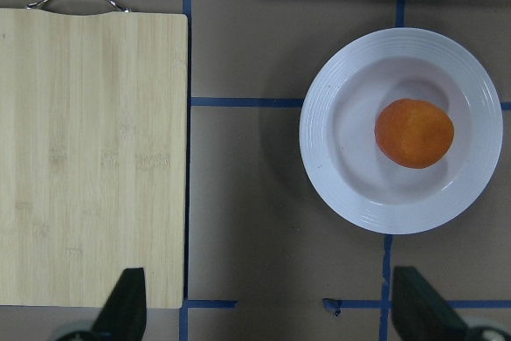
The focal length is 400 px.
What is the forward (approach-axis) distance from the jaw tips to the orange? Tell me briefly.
241 mm forward.
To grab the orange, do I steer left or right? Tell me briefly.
From what I can see, right.
